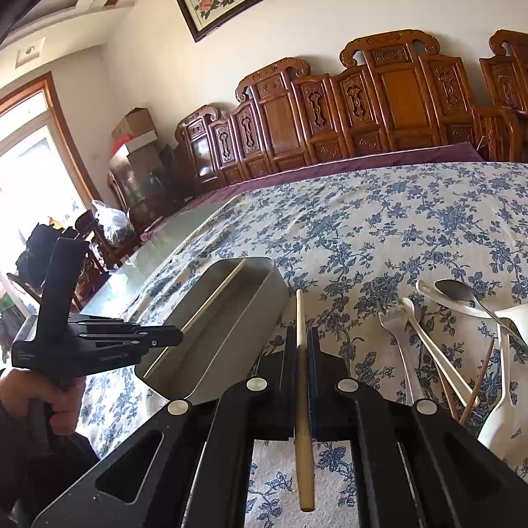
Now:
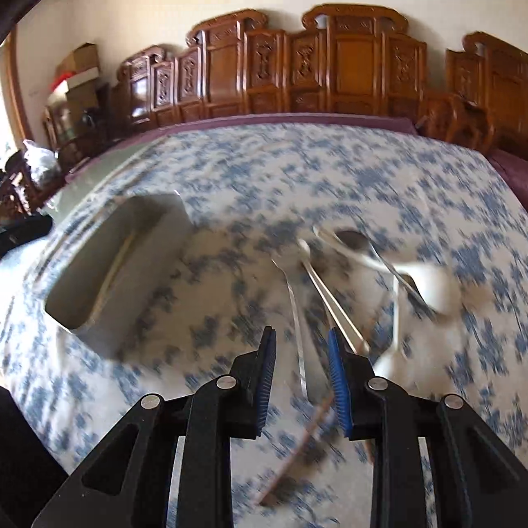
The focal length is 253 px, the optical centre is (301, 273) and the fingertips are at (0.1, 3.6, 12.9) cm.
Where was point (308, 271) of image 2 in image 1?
[416, 329]
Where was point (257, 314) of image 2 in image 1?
[368, 378]
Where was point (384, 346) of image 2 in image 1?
[492, 397]
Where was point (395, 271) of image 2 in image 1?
[496, 316]
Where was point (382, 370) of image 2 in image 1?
[492, 423]
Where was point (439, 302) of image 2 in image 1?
out of view
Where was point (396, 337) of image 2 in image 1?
[504, 386]
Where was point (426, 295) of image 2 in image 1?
[527, 337]
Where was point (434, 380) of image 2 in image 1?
out of view
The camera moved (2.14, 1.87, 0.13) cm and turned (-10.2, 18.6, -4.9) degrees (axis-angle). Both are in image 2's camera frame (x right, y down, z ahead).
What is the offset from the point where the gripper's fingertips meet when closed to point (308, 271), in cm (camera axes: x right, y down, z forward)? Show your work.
Same point in image 1: (416, 329)
Lens distortion: too large to triangulate
Depth by eye ≈ 24.3 cm
Right of the camera = (x - centre x) * depth / focal length = (308 - 301) * 24.3 / 253 = 0.7 cm
Down from the camera = (y - centre y) * depth / focal length = (271 - 273) * 24.3 / 253 = -0.2 cm
From the fingertips = (right, down, depth) - fingertips = (0.7, -0.2, 24.3) - (0.1, 3.6, 12.9) = (0.6, -3.8, 11.4) cm
Between the fingers? no
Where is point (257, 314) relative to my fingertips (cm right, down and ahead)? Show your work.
Same point in image 1: (368, 378)
Lens distortion: too large to triangulate
Depth by eye ≈ 22.4 cm
Right of the camera = (x - centre x) * depth / focal length = (257 - 301) * 22.4 / 253 = -3.9 cm
Down from the camera = (y - centre y) * depth / focal length = (314 - 273) * 22.4 / 253 = 3.6 cm
From the fingertips = (right, down, depth) - fingertips = (-3.9, 3.6, 22.4) - (0.1, 3.6, 12.9) = (-4.0, 0.0, 9.5) cm
Between the fingers? no
